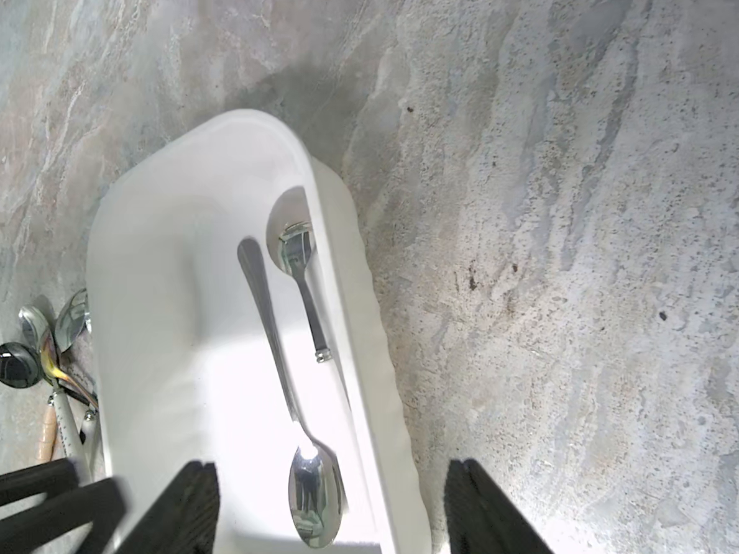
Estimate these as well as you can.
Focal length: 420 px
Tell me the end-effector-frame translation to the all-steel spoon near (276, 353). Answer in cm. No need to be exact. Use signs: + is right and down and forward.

-3, 7, 13

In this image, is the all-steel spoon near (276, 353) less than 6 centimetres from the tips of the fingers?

No.

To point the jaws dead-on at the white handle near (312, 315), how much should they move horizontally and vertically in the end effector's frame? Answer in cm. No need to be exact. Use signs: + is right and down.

-1, 5

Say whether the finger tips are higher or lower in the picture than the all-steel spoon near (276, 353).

Lower.

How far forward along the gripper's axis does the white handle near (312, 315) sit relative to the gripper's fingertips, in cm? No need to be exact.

13

